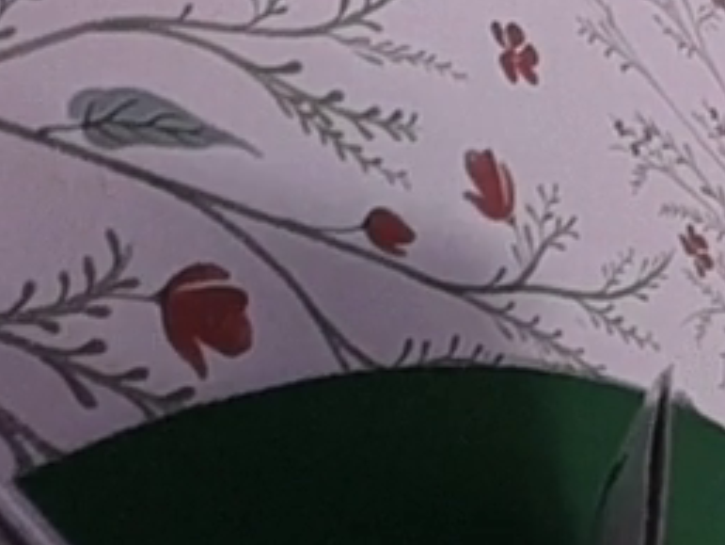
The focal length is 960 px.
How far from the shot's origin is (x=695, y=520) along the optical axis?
0.194 m

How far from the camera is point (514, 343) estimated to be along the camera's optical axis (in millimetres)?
176

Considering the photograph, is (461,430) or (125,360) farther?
(461,430)

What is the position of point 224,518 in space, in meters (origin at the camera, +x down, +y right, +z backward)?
(0.031, -0.018, -0.121)

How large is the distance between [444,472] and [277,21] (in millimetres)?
80

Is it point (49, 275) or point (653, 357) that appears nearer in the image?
point (49, 275)

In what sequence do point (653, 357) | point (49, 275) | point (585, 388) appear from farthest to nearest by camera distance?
point (653, 357), point (585, 388), point (49, 275)

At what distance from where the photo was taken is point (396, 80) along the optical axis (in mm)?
178

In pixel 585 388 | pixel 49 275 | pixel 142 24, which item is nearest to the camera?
pixel 49 275

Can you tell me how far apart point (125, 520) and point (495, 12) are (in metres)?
0.143

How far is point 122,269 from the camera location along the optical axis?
127 mm

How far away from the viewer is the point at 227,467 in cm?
12.4

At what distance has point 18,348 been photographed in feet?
0.371

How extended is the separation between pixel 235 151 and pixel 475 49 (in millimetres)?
73

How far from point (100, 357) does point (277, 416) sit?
0.088ft

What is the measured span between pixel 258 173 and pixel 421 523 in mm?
59

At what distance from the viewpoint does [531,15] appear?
0.219m

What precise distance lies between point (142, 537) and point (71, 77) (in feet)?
0.207

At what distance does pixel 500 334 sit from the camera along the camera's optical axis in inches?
6.86

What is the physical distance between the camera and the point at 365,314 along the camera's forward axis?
0.504ft

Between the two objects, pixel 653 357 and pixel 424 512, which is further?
pixel 653 357

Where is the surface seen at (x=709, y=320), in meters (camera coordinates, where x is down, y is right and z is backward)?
(0.012, 0.087, -0.231)

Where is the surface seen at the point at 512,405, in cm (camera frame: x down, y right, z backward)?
(2.3, 2.6, -16.5)
